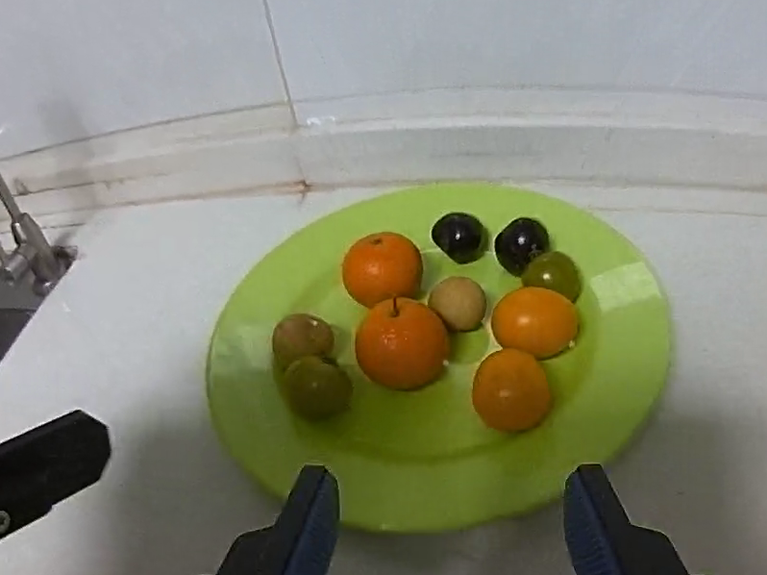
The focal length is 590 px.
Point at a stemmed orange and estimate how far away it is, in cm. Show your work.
Pixel: (402, 342)
Endpoints: (356, 328), (447, 359)
Size in pixels = sqrt((447 - 356)^2 + (359 - 328)^2) = 96 px
Actual size: about 4.2 cm
Distance from the camera = focal length * actual size / size in pixels = 590 * 4.2 / 96 = 25.8 cm
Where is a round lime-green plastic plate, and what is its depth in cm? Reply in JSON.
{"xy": [621, 285], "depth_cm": 28.0}
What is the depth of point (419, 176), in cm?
39.4
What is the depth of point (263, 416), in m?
0.249
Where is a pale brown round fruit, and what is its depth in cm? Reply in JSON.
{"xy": [455, 302], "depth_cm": 27.3}
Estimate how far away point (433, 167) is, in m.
0.389
